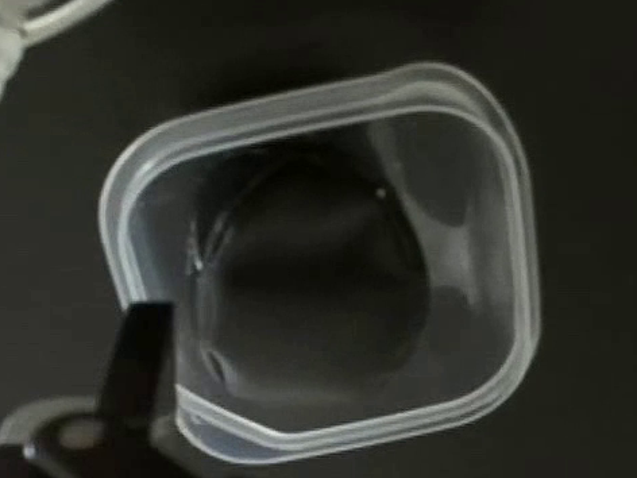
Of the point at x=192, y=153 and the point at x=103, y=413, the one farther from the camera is the point at x=192, y=153.
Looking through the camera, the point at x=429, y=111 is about 23.0 centimeters away.
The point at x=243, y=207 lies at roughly 20.5 centimeters from the camera.
